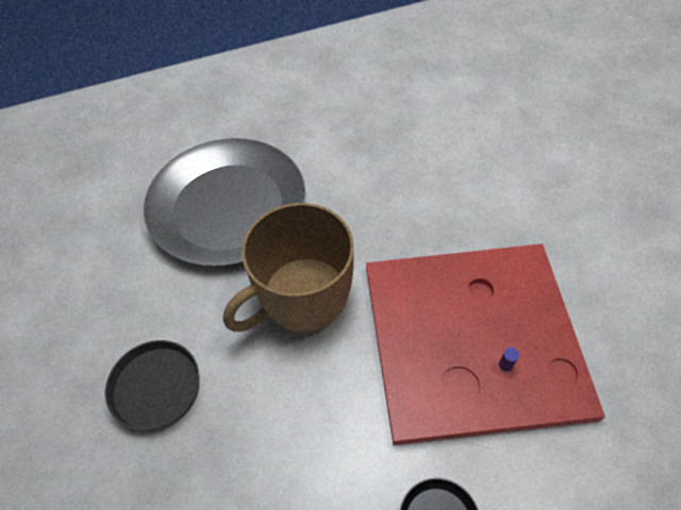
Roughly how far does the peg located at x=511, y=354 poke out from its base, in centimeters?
about 2.3 centimeters
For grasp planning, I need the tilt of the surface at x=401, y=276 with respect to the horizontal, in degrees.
about 0 deg
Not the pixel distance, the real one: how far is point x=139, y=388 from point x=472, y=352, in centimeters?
about 30.0 centimeters
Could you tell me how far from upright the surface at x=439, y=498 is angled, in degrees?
about 90 deg
